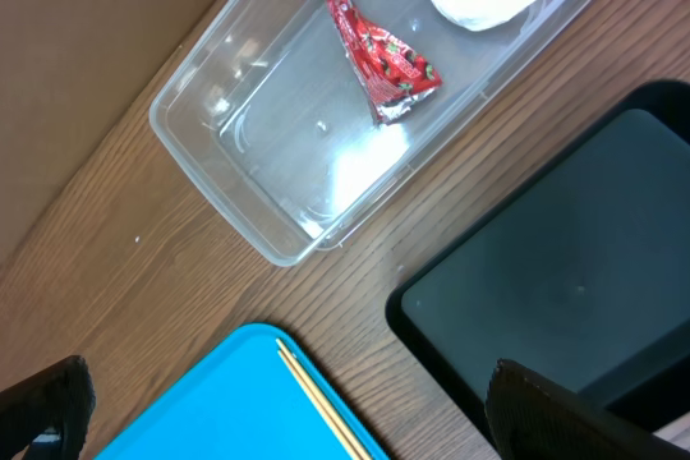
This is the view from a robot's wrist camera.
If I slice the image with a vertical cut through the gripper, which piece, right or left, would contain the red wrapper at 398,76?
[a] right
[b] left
[a]

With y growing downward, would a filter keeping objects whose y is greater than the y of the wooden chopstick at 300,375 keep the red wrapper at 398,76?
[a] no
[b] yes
[a]

